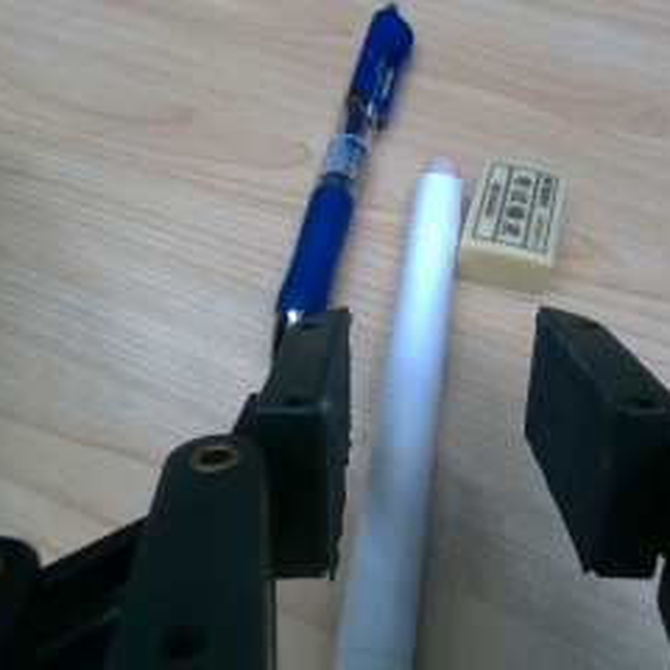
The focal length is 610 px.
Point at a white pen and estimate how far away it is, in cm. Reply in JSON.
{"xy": [414, 378], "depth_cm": 12.7}
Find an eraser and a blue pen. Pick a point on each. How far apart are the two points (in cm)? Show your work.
Eraser: pixel (512, 210), depth ≈ 14.9 cm
Blue pen: pixel (344, 168), depth ≈ 15.9 cm
Difference across the image ≈ 4.4 cm
Depth difference = 15.9 - 14.9 = 1.0 cm
Straight-line distance = sqrt(difference across the image^2 + depth difference^2) = sqrt(4.4^2 + 1.0^2) = 4.5 cm
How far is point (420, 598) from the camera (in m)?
0.112
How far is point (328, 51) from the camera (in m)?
0.206
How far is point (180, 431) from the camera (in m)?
0.130
